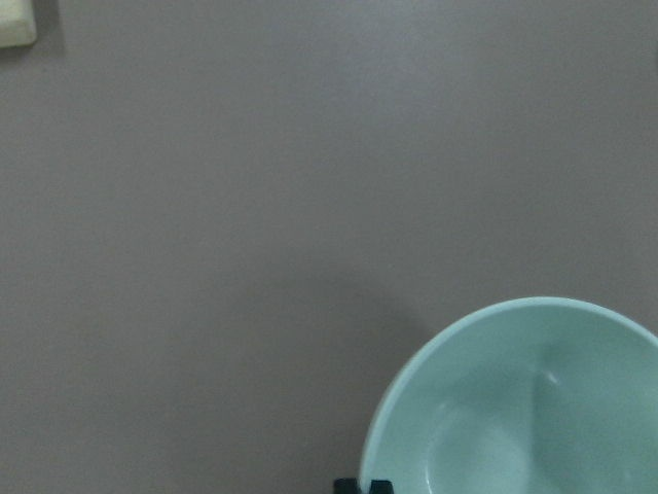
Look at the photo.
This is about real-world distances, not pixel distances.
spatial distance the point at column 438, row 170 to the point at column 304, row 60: 0.10 m
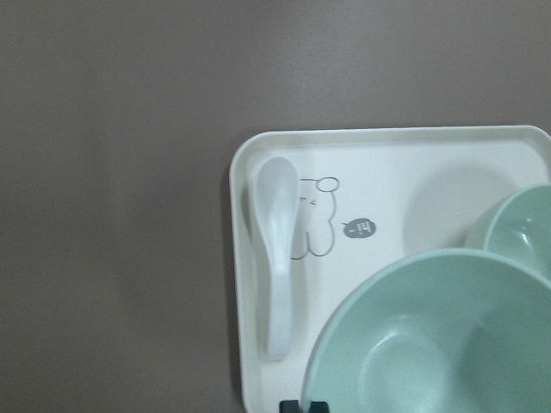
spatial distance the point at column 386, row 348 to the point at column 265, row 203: 0.14 m
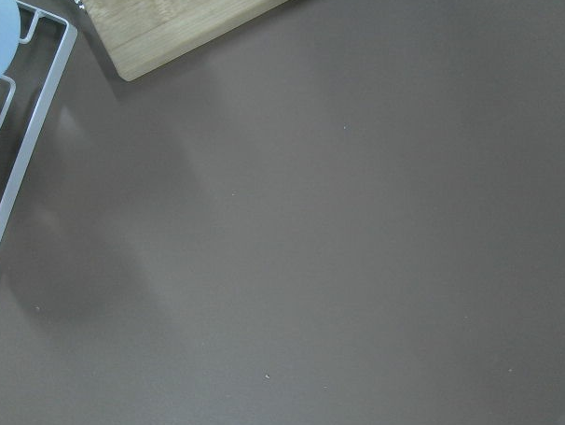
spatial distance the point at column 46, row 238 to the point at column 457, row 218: 0.32 m
